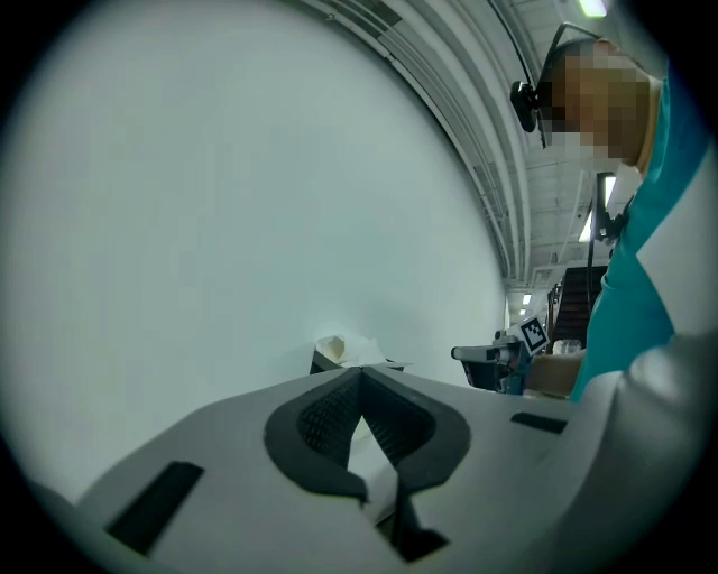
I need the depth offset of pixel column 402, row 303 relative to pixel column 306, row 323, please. Approx. 7.5 inches.
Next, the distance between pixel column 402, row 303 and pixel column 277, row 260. Approx. 13.8 inches.
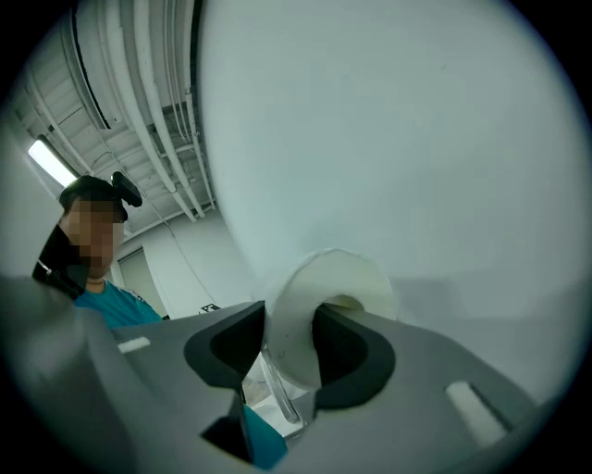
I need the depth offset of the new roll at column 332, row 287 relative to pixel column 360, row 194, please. Approx. -2.5 inches.
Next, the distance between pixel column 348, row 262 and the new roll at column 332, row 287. Approx. 0.9 inches.
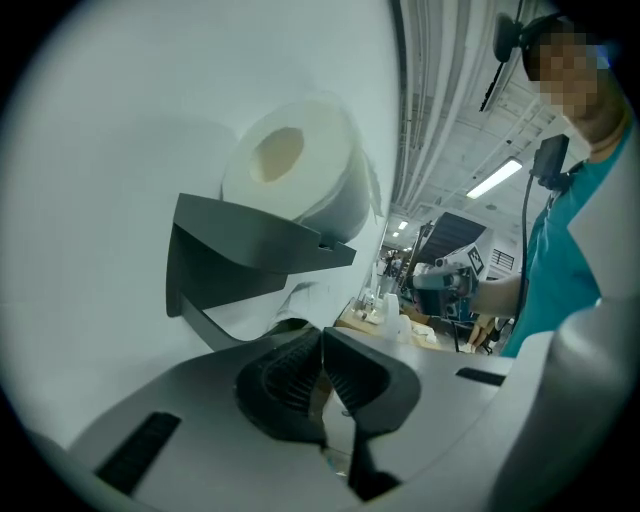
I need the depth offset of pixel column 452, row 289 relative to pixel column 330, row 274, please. Approx. -9.4 inches.
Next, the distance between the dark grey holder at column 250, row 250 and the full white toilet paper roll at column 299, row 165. Approx. 2.0 inches.
